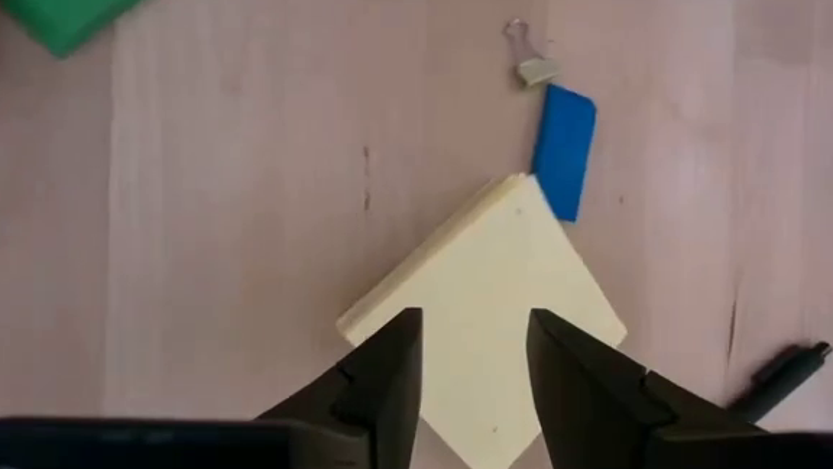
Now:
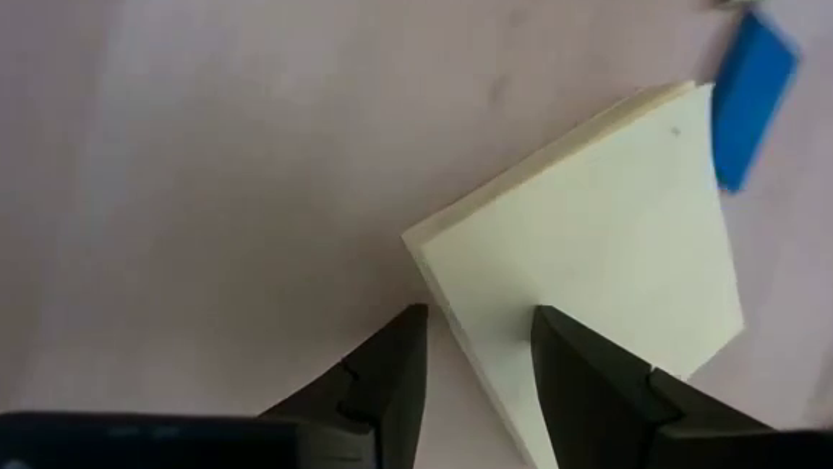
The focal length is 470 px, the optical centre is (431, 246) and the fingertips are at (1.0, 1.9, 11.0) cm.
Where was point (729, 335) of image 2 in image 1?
[619, 338]
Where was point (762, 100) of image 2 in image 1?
[576, 146]
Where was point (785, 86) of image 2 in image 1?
[593, 132]
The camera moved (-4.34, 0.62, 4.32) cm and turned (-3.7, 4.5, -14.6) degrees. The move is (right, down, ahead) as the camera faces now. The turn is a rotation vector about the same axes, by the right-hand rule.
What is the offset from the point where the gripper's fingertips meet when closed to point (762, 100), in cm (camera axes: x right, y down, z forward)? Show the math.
Same point in image 1: (576, 146)
Lens distortion: small
With the camera's turn undone = (576, 146) rotated by (3.7, -4.5, 14.6) degrees = (562, 152)
Disparity in x = 562 - 762 = -200 px
Pixels from centre = 562 - 431 = 131 px
Depth = (focal length * move right - pixels from centre * move ahead) / disparity = (470 * (-4.34) - 131 * 4.32) / (-200) = (-2039.8 - 565.92) / (-200) = -2605.72 / (-200) = 13.0 cm
Right of the camera ~ 9.3 cm
Down from the camera ~ -4.1 cm
Offset = (right, down, depth) - fingertips = (9.3, -4.1, 13.0) - (1.0, 1.9, 11.0) = (8.3, -6.0, 2.0) cm
Would the fingertips close on that exact spot? no
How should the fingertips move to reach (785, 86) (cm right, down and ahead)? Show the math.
Same point in image 1: (593, 132)
Lens distortion: small
With the camera's turn undone = (593, 132) rotated by (3.7, -4.5, 14.6) degrees = (582, 143)
Disparity in x = 582 - 785 = -203 px
Pixels from centre = 582 - 431 = 151 px
Depth = (focal length * move right - pixels from centre * move ahead) / disparity = (470 * (-4.34) - 151 * 4.32) / (-203) = (-2039.8 - 652.32) / (-203) = -2692.12 / (-203) = 13.3 cm
Right of the camera ~ 10.2 cm
Down from the camera ~ -4.6 cm
Offset = (right, down, depth) - fingertips = (10.2, -4.6, 13.3) - (1.0, 1.9, 11.0) = (9.2, -6.5, 2.3) cm
Would the fingertips close on that exact spot? no
